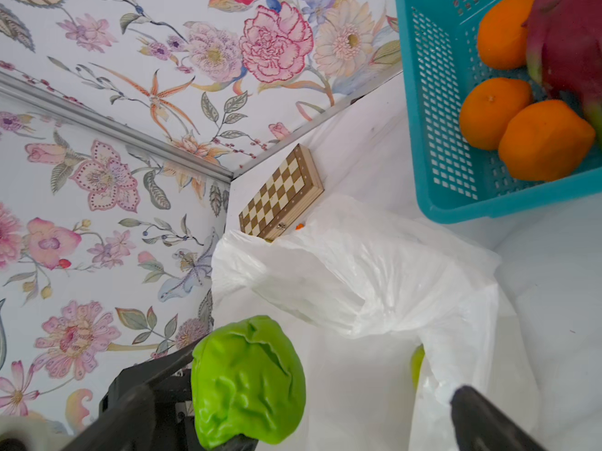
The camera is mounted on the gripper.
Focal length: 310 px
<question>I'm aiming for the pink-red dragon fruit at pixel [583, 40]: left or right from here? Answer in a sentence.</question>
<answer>The pink-red dragon fruit at pixel [583, 40] lies to the gripper's right.</answer>
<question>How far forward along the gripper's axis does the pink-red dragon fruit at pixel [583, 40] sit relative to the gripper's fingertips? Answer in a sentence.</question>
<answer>Ignoring sideways offset, the pink-red dragon fruit at pixel [583, 40] is ahead of the fingertips along the tool axis by 24.3 centimeters.</answer>
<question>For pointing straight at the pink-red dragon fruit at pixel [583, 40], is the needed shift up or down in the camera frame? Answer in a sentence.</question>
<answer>For pointing at the pink-red dragon fruit at pixel [583, 40], the required shift in the wrist image is up.</answer>
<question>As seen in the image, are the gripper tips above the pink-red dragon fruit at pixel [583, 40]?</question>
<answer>No.</answer>
